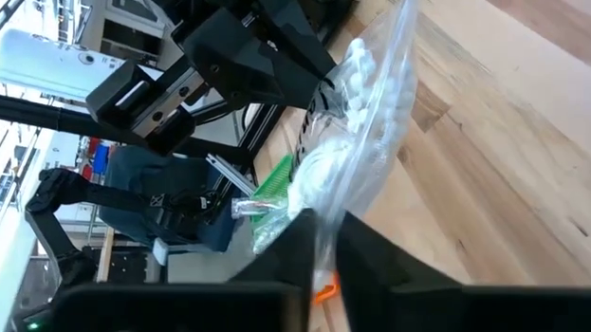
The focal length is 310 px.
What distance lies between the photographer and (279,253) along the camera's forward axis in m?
0.070

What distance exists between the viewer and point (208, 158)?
69.0cm

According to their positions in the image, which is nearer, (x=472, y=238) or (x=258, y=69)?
(x=258, y=69)

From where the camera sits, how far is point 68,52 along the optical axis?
3.677 metres

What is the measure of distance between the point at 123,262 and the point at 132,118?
336.2 cm

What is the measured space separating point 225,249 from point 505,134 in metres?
1.648

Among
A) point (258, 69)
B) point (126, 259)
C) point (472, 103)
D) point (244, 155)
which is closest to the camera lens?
point (258, 69)

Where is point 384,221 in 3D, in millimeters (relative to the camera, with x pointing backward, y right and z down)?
(-376, 109, 68)

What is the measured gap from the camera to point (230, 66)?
0.502 feet

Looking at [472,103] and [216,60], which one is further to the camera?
[472,103]

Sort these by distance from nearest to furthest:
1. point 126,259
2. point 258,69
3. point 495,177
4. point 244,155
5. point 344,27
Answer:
1. point 258,69
2. point 495,177
3. point 344,27
4. point 244,155
5. point 126,259

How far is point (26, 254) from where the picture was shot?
13.656 ft

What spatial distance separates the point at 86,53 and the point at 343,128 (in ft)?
15.400

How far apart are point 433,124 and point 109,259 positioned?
3.358 metres

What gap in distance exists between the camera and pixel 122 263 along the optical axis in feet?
9.716

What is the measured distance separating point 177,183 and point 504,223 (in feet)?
5.907

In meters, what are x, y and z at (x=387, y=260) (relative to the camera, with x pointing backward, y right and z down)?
(-0.067, 0.020, 0.021)

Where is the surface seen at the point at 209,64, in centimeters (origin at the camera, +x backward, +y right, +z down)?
(-15.2, -4.3, -5.0)

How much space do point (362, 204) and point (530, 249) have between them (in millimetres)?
227

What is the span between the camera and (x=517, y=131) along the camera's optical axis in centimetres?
26.8

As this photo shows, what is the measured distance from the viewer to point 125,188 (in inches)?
69.95

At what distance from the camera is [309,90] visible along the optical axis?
14.3cm

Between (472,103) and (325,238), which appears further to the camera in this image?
(472,103)
